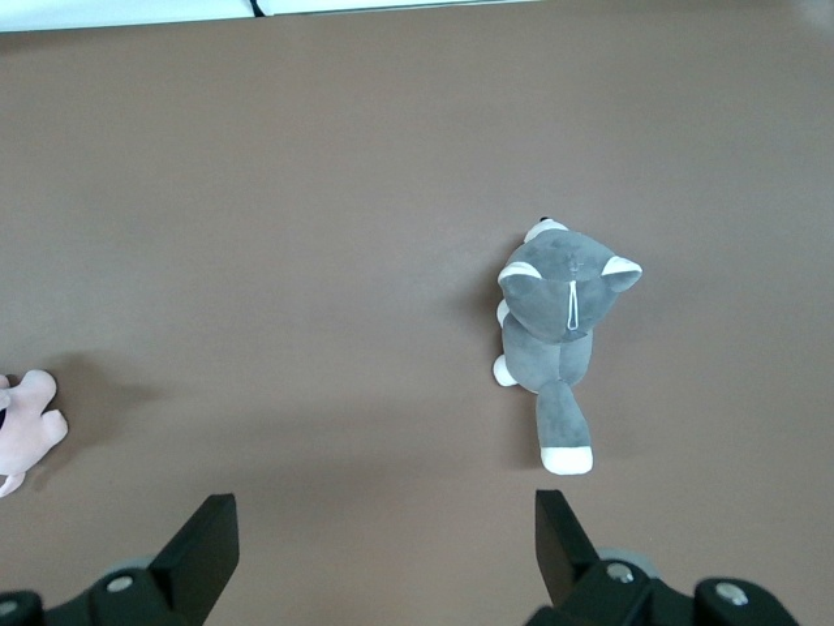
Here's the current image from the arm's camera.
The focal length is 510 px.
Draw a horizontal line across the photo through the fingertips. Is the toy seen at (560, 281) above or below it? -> Above.
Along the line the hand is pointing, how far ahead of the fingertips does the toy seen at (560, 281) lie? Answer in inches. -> 12.9in.
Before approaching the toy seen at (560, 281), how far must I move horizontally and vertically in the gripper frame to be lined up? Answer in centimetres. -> Right: 14.9cm, then up: 5.5cm.
